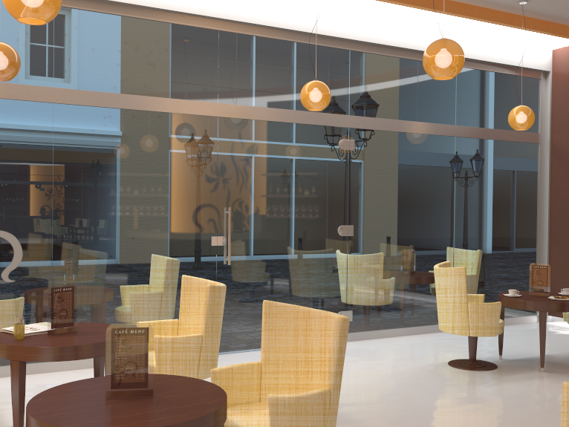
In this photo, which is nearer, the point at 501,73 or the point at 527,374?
the point at 527,374

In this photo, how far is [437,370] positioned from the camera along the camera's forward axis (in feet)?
20.7

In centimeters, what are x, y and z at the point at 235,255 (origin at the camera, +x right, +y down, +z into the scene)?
(-52, 45, 700)

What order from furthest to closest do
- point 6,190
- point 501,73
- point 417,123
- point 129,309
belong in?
point 501,73 > point 417,123 > point 129,309 > point 6,190

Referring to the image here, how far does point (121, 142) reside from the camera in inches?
253

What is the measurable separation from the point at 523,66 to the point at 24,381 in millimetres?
7450

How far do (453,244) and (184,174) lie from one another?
3.71 metres

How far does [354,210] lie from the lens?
7.72 m

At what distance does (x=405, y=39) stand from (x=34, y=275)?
16.3 ft

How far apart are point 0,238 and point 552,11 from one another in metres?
6.76

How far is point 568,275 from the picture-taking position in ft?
29.1

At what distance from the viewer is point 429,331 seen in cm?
826

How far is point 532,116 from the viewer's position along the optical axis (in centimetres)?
755

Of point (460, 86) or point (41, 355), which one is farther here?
point (460, 86)

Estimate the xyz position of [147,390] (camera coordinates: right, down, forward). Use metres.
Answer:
(-0.62, 0.81, 2.99)

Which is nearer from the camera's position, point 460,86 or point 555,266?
point 460,86

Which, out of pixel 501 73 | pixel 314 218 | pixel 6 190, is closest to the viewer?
pixel 6 190

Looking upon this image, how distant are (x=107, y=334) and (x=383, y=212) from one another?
538 centimetres

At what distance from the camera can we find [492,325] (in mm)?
6238

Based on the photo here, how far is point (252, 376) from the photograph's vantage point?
3.67m

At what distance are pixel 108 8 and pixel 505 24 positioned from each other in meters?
4.80

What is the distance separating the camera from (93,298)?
20.7ft

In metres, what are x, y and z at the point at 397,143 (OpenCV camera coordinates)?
(1.38, -0.85, 8.00)
